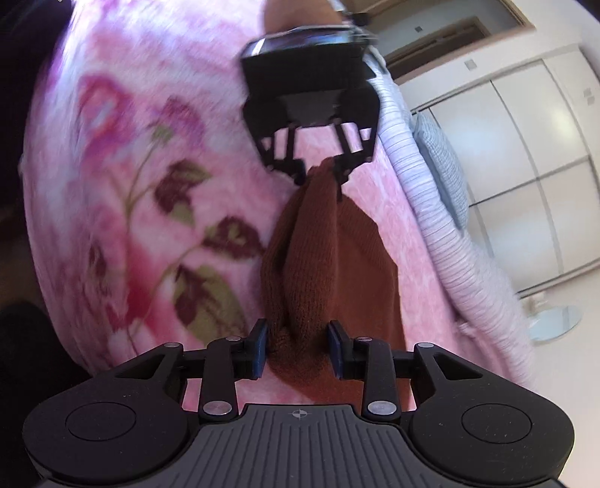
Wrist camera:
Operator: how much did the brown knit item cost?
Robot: i can't tell what it cost just from the photo.
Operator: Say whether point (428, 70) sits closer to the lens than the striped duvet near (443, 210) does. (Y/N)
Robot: N
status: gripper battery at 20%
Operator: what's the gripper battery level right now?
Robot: the gripper battery is at 20%.
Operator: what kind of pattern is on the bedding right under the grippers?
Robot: it has a pink floral print with green and dark reddish leaves.
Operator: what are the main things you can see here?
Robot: two grippers, brown knit fabric, bedding, a pillow, white cabinets
